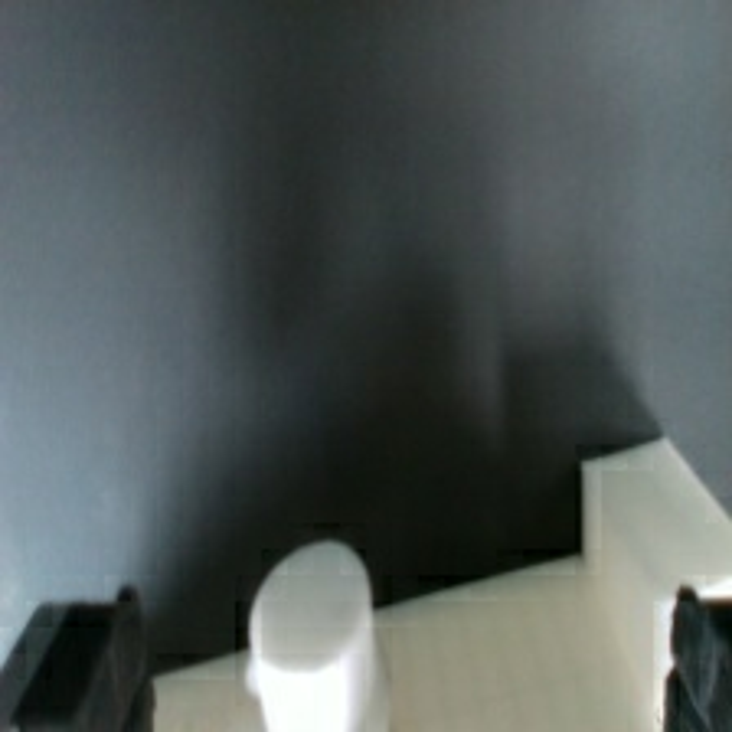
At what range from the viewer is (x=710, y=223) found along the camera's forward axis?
0.362ft

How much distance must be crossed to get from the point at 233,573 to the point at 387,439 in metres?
0.04

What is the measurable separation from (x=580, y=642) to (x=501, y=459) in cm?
2.6

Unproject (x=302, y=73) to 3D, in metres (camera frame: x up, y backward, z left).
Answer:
(0.030, -0.097, 0.013)

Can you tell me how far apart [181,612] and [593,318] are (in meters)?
0.10

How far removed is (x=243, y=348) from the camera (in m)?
0.11

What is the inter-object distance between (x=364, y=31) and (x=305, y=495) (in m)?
0.06

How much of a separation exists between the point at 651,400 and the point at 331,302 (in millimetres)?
74

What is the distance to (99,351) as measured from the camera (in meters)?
0.10

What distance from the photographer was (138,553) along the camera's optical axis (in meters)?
0.12

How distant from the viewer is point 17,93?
0.308 ft

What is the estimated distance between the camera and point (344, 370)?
11.0 centimetres

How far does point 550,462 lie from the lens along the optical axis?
0.389 feet

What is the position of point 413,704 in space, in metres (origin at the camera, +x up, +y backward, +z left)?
(-0.039, -0.104, -0.009)

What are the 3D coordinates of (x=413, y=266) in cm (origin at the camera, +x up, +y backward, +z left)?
(1.1, -10.7, -0.9)

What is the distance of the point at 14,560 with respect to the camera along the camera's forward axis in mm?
112

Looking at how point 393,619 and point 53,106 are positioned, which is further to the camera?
point 393,619

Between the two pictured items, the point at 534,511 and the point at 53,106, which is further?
the point at 534,511

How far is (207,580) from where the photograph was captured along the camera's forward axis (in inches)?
4.62
